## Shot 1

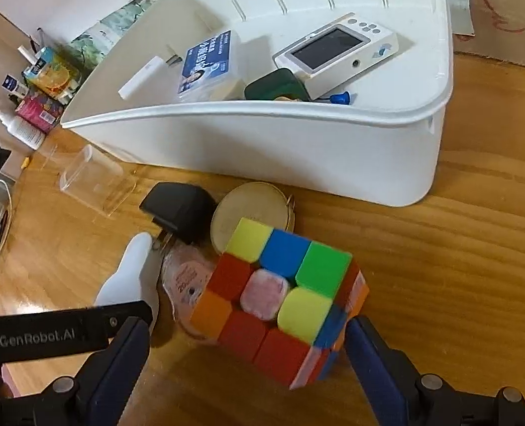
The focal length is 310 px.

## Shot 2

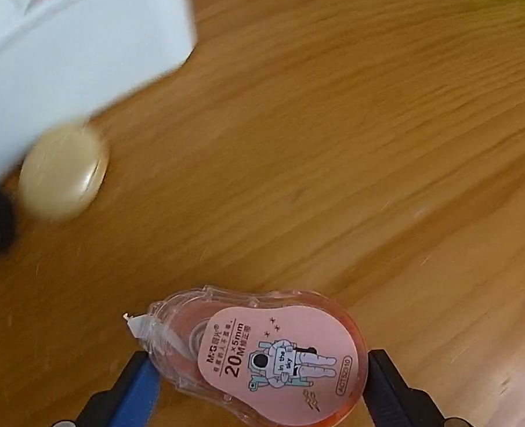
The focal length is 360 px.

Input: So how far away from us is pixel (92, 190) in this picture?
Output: Looks like 17.2 cm.
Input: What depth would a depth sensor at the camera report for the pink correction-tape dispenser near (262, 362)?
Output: Depth: 9.8 cm.
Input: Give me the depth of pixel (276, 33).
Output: Around 20.9 cm.
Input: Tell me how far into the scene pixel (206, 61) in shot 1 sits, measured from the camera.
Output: About 25.7 cm from the camera.
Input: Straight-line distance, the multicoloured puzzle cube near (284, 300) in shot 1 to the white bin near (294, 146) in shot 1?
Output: That's roughly 7.0 cm.
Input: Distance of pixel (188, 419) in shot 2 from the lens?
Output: Maybe 13.6 cm.
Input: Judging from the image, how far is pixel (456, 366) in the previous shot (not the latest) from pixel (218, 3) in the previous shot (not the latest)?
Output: Around 42.6 cm, point to point.
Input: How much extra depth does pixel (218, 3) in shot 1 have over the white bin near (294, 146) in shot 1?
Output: That's about 18.3 cm.
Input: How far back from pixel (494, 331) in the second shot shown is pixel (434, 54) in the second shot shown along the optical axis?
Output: by 6.0 cm
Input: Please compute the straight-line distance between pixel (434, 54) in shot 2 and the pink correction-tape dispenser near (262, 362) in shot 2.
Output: The distance is about 21.1 cm.
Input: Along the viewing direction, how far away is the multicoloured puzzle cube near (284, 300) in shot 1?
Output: Close to 11.1 cm.
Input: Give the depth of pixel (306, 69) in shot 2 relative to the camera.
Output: The camera is 19.6 cm from pixel (306, 69) in shot 2.
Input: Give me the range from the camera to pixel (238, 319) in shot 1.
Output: Roughly 11.6 cm from the viewpoint.
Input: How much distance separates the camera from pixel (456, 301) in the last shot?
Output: Somewhere near 14.5 cm.
